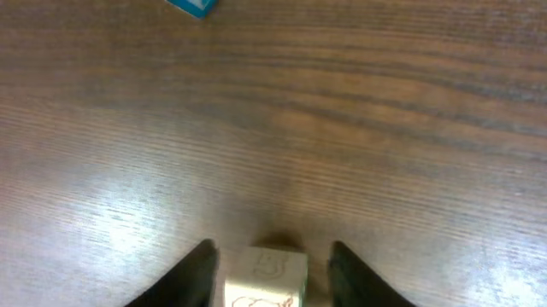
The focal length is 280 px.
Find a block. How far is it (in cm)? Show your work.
Pixel: (267, 278)
Edges: (226, 277), (306, 277)
Apparent span = 306 - 226 = 80 px
Physical span: about 3.2 cm
Depth = focal length * physical span / apparent span = 280 * 3.2 / 80 = 11.2 cm
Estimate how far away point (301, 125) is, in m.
0.122
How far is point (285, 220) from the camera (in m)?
0.132
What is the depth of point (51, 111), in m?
0.153
